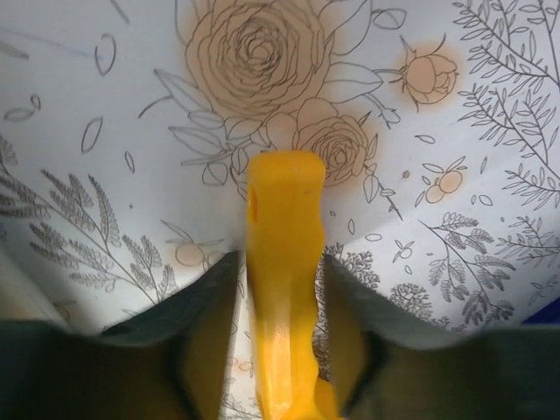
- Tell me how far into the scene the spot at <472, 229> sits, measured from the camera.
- 16.4cm.
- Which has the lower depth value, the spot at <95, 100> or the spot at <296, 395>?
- The spot at <95, 100>.
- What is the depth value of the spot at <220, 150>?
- 12.5cm.
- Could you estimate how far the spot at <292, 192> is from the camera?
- 11.4cm.
